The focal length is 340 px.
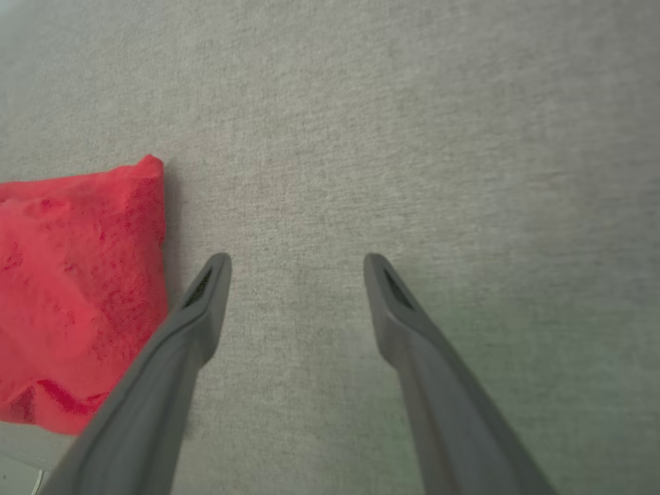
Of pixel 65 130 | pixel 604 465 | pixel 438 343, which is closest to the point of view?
pixel 438 343

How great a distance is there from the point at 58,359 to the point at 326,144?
150 millimetres

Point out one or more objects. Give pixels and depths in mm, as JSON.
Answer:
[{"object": "garment", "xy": [20, 289], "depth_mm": 133}]

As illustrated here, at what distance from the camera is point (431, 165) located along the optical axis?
0.444 feet

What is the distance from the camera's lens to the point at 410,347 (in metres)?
0.079

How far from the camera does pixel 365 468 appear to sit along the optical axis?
127 mm

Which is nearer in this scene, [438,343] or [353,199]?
[438,343]

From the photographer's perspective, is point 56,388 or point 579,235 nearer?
point 579,235

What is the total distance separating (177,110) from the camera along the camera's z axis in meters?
0.179

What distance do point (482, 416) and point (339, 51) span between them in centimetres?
15.5

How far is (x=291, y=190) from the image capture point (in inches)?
5.88

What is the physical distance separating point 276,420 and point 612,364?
0.394 feet

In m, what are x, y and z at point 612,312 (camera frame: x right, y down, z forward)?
(0.090, 0.021, 0.114)

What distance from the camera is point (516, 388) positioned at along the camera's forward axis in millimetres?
119

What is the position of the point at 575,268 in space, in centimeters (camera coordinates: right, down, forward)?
(8.2, 0.7, 11.9)

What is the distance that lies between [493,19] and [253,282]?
0.149 m

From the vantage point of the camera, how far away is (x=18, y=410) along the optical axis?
13.8 cm

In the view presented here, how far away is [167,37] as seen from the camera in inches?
7.86
